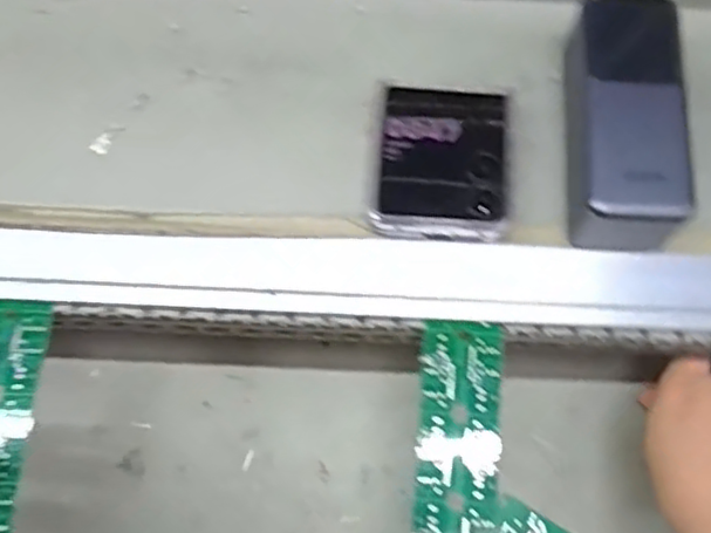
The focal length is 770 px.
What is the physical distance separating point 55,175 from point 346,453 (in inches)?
9.41

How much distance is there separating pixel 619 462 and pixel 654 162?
20.3cm

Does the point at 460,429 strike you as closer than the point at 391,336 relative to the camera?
Yes

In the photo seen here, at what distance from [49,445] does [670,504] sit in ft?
1.20

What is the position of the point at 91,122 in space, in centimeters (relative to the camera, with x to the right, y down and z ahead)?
(-14.6, -8.1, 43.9)

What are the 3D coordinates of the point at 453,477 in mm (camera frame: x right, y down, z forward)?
(50, 106, 385)

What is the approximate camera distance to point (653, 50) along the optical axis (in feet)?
1.30

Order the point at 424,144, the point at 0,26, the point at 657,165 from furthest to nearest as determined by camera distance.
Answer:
the point at 0,26 → the point at 424,144 → the point at 657,165

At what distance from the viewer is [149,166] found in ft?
1.42

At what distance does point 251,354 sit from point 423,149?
0.623ft

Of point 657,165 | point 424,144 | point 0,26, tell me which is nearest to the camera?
point 657,165

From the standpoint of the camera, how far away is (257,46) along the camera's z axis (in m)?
0.45

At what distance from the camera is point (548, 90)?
431mm

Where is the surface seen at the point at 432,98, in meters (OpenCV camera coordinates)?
(0.044, -0.093, 0.424)

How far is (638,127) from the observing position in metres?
0.38

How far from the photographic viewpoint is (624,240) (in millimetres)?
407

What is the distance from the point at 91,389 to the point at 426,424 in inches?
9.24

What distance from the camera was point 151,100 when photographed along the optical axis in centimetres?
44.5

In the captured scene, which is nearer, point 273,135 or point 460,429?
point 460,429

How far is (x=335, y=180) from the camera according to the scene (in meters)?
0.42

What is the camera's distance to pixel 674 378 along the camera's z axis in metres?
0.43

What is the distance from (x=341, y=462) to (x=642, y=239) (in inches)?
9.06

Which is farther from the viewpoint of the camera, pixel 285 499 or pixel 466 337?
pixel 285 499
